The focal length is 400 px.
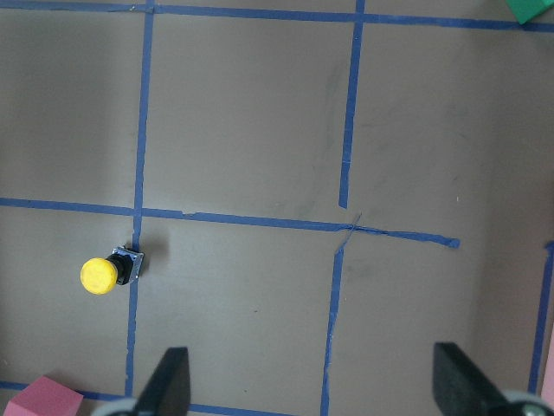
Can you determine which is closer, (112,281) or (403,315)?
(112,281)

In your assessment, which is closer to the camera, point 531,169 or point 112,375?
point 531,169

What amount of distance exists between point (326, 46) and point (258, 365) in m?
0.382

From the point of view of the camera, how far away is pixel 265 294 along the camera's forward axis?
479 mm

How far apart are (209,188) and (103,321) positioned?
21.2 cm

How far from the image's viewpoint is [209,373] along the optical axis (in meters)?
0.490

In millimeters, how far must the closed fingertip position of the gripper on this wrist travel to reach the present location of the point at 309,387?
358

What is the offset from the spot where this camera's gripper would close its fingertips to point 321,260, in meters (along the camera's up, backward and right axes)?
(-0.002, -0.311, 0.039)

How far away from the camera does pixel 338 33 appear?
454 mm

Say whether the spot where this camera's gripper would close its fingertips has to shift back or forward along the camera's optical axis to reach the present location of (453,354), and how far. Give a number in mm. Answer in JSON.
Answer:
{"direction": "back", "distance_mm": 27}

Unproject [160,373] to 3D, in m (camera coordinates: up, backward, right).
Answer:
(-0.051, -0.125, -0.037)

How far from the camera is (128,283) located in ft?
1.610

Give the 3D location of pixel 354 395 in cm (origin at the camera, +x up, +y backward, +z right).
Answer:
(-22.2, -47.9, 9.1)

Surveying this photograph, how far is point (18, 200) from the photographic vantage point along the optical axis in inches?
19.42

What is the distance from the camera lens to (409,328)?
1.541ft

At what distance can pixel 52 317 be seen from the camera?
19.70 inches

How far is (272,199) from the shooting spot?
47.1 centimetres

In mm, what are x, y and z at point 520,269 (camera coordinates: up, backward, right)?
(-69, -457, 276)

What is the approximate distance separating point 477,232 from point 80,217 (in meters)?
0.470

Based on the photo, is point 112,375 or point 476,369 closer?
point 476,369

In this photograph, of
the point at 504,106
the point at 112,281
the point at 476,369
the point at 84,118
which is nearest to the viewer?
the point at 476,369

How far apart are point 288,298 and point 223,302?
78mm

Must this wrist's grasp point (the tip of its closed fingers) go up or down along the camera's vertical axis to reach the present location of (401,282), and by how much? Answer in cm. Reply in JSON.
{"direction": "down", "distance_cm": 2.8}

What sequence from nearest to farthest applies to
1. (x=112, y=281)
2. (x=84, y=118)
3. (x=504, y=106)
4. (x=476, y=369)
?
(x=476, y=369)
(x=112, y=281)
(x=504, y=106)
(x=84, y=118)

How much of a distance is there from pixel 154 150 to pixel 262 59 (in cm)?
16.5

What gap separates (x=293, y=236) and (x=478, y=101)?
25.6cm

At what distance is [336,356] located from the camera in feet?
1.565
